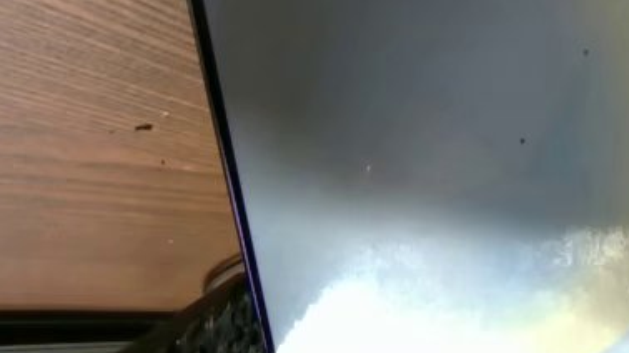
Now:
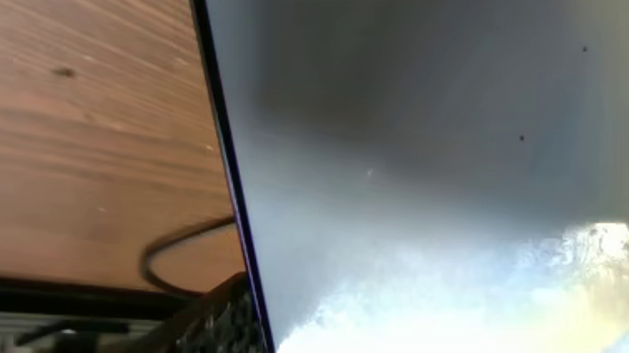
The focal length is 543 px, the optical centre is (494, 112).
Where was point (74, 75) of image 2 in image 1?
[152, 128]
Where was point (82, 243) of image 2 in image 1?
[152, 274]
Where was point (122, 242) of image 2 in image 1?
[187, 269]
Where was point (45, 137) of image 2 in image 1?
[125, 183]
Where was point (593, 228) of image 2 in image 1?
moved
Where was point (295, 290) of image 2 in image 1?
moved
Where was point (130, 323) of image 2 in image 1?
hidden
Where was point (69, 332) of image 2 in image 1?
out of view
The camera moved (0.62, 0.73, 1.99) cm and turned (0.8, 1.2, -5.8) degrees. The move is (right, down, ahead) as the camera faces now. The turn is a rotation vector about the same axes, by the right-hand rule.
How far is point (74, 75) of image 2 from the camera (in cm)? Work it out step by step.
Match in image 1: (152, 128)
Lens distortion: small
Corrected for the turn = (152, 128) rotated by (-0.8, -1.2, 5.8) degrees = (136, 100)
Parallax in x = 136 - 74 = 62 px
Pixels from centre = 136 - 494 = -358 px
Depth = (focal length * move right - pixels from centre * move ahead) / parallax = (543 * 0.62 - (-358) * 1.99) / 62 = (336.66 - (-712.42)) / 62 = 1049.08 / 62 = 16.9 cm
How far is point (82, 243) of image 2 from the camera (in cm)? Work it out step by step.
Match in image 1: (152, 274)
Lens distortion: small
Corrected for the turn = (152, 274) rotated by (-0.8, -1.2, 5.8) degrees = (119, 248)
Parallax in x = 119 - 82 = 37 px
Pixels from centre = 119 - 494 = -375 px
Depth = (focal length * move right - pixels from centre * move ahead) / parallax = (543 * 0.62 - (-375) * 1.99) / 37 = (336.66 - (-746.25)) / 37 = 1082.91 / 37 = 29.3 cm
